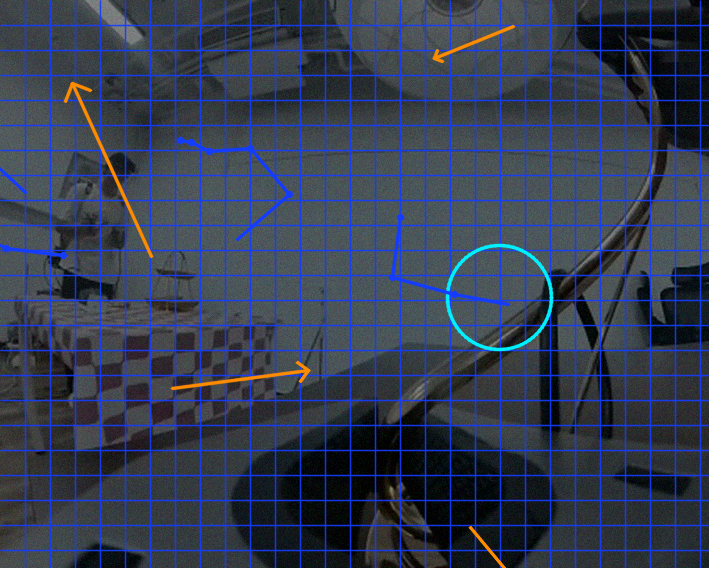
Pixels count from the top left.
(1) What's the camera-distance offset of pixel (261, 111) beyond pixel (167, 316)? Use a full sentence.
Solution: The range offset of pixel (261, 111) beyond pixel (167, 316) is 1.29 m.
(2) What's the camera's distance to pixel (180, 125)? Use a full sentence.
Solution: Pixel (180, 125) has a depth from the camera of 2.60 m.
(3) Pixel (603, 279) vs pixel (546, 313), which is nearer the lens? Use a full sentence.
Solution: Pixel (603, 279) and pixel (546, 313) differ in depth, and the closer of them is pixel (546, 313).
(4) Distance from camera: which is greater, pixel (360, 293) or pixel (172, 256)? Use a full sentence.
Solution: As for pixel (360, 293) and pixel (172, 256), the farther away is pixel (172, 256).
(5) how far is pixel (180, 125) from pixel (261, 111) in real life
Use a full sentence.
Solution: Going straight from pixel (261, 111) to pixel (180, 125) covers 1.29 m.
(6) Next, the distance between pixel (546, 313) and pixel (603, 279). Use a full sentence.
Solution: Between pixel (546, 313) and pixel (603, 279), the distance is 2.28 m.
